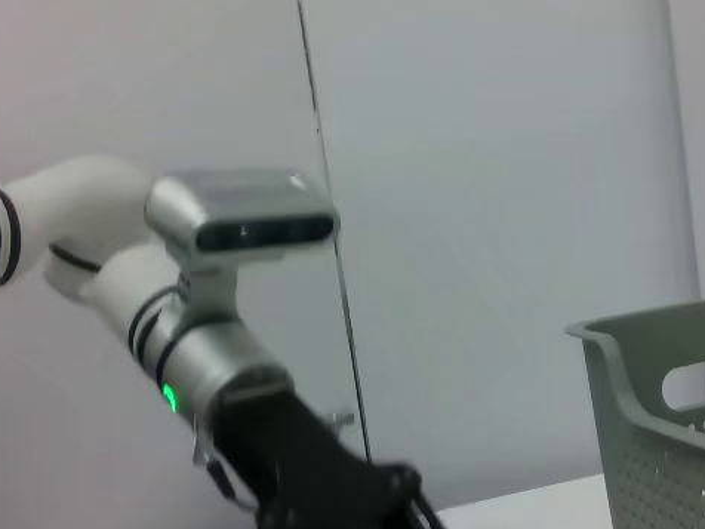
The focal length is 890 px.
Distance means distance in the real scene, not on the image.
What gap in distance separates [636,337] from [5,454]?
0.563 meters

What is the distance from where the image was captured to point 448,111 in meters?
0.865

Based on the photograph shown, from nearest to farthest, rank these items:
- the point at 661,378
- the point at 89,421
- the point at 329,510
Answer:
the point at 329,510, the point at 661,378, the point at 89,421

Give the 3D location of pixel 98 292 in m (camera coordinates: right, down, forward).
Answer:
(-0.157, 0.018, 0.564)

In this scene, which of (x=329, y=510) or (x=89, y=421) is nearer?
(x=329, y=510)

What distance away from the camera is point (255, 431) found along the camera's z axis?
48.0 cm

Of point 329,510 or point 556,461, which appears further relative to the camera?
point 556,461

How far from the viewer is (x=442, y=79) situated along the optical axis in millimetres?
862

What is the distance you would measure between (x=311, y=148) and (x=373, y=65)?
98mm

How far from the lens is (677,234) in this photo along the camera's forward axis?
0.904 metres

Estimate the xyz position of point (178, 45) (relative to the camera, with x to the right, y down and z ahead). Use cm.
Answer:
(-15.5, -19.6, 82.4)

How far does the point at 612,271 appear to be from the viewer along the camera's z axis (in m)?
0.898

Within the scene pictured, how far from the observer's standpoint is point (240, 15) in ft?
2.726

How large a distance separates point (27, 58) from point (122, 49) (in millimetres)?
79

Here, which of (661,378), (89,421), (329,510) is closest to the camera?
(329,510)

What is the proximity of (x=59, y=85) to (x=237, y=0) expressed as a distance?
174 millimetres

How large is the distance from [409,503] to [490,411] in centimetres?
43.3

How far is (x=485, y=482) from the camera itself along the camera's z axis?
0.888 meters

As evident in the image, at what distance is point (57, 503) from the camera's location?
2.663 feet

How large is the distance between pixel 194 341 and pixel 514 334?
0.447 metres

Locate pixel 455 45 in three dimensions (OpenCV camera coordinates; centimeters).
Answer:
(9.8, -20.9, 86.2)

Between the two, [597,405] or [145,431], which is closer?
[597,405]

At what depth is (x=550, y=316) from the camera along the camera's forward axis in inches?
35.08
